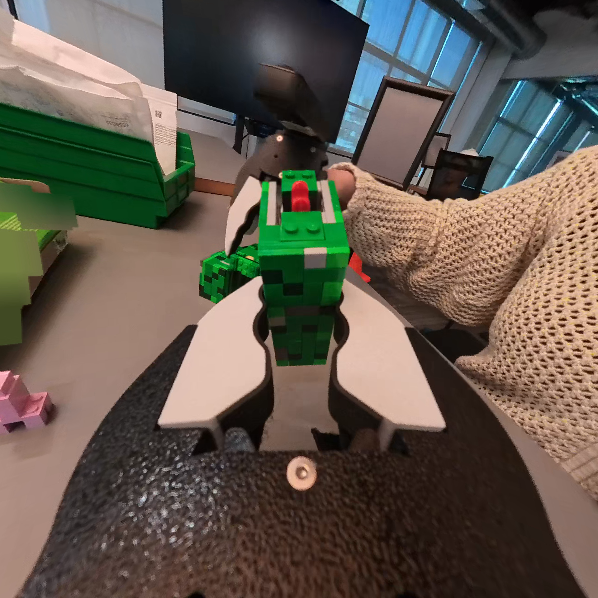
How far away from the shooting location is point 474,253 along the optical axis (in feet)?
1.125

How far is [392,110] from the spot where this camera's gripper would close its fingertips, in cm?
104.5

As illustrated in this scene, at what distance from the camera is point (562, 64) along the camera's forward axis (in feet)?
11.341

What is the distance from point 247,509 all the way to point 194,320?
24.4 centimetres

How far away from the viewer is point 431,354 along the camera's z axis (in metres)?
0.082

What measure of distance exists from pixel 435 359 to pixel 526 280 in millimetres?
295

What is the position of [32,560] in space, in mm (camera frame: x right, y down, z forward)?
(-122, 119, 115)

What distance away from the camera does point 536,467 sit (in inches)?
8.67

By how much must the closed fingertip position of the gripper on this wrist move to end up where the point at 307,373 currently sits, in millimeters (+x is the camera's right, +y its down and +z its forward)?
(8, 82, 101)

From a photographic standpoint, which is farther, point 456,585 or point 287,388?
point 287,388

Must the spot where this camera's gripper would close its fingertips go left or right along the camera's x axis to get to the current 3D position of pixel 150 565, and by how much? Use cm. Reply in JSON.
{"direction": "left", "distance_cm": 2.3}

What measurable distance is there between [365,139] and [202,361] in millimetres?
1111

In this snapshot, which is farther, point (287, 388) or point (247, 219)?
point (247, 219)

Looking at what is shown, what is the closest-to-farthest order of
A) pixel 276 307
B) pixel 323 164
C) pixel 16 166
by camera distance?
pixel 276 307
pixel 323 164
pixel 16 166

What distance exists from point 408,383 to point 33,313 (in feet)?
1.004

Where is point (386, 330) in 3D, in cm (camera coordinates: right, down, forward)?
(3.2, 1.2, 9.2)

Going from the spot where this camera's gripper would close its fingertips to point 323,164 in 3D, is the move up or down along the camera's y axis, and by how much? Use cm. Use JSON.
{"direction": "up", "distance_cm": 13.7}

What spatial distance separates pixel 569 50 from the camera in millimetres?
3391

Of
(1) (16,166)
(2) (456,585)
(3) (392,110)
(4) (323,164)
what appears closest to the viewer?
(2) (456,585)

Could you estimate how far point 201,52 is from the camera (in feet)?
6.425

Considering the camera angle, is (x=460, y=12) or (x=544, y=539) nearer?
(x=544, y=539)

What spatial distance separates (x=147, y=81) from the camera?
9.413 ft

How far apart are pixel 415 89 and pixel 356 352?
1.108 m

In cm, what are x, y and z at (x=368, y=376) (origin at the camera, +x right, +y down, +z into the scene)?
(2.1, 2.3, 7.4)

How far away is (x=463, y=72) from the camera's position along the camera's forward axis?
4206mm

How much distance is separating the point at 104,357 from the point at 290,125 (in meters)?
0.271

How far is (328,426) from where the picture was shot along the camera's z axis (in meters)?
0.204
